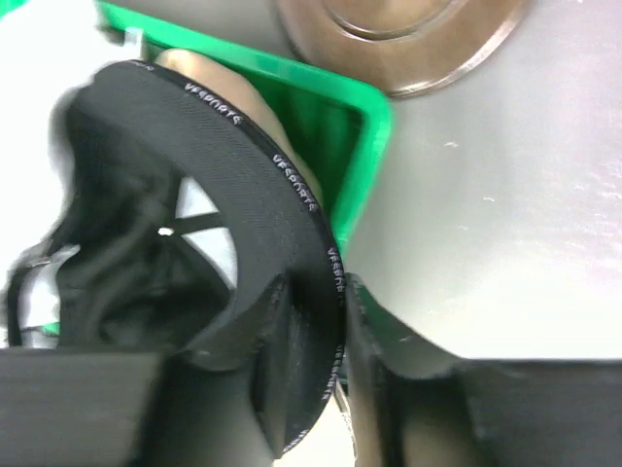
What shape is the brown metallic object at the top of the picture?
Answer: It looks round, like a disc.
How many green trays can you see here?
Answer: Just one.
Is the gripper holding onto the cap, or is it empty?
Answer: The gripper is holding the cap by its brim.
The surface at (559, 337) closer than the black cap seen at (204, 185)?
Answer: No.
Checking: how far is the surface at (604, 113) from my camera right now, in cm? Tell me briefly.
Answer: 20.1 centimeters from the camera.
Does the surface at (184, 37) lie beyond 10 centimeters of the camera?
Answer: Yes.
